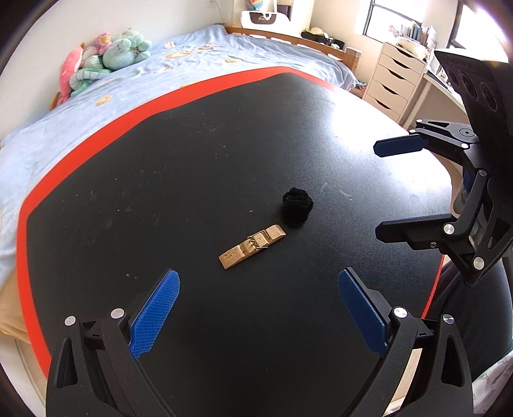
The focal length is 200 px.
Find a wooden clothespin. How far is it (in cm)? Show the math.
Position in the image: (259, 241)
Edge pixels: (220, 261), (282, 229)
Size in the image = √((282 - 220)² + (261 - 229)²) = 70 px
Actual size ≈ 5.9 cm
Distance = focal length × actual size / size in the image = 200 × 5.9 / 70 = 16.9 cm
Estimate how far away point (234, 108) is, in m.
0.27
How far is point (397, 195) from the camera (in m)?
0.21
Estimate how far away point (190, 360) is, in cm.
11.4
